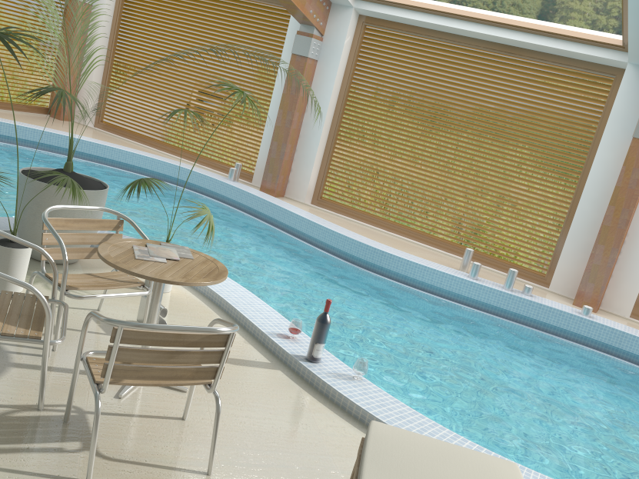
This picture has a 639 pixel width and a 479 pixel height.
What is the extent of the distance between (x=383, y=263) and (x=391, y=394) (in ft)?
11.6

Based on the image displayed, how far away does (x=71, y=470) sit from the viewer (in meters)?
2.91

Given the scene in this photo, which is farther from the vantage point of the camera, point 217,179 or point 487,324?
point 217,179

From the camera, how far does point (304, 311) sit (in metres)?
6.57

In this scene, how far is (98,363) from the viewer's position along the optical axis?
3.12 metres

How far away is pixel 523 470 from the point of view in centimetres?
376

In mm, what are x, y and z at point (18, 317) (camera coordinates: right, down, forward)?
(-1502, 388, 3405)

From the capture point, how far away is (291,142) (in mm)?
10697

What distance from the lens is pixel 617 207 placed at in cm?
837

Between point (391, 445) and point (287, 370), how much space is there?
166cm

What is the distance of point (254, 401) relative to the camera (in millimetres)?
3938

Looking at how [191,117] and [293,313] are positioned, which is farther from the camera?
[293,313]

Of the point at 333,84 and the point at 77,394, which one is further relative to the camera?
the point at 333,84

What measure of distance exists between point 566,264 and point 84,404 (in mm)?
7134

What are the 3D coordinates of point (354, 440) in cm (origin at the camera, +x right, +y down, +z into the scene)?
(20, 112, 379)

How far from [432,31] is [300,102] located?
87.3 inches

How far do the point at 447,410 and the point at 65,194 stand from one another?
329cm

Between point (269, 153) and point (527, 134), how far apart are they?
153 inches

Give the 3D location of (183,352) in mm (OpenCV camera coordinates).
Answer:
(-593, 493, 2963)

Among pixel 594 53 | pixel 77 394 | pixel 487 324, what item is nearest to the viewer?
pixel 77 394

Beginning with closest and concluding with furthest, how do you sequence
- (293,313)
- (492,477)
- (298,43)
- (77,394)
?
1. (492,477)
2. (77,394)
3. (293,313)
4. (298,43)

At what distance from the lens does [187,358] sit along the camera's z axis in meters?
2.99

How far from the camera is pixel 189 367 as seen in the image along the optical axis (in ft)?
9.92
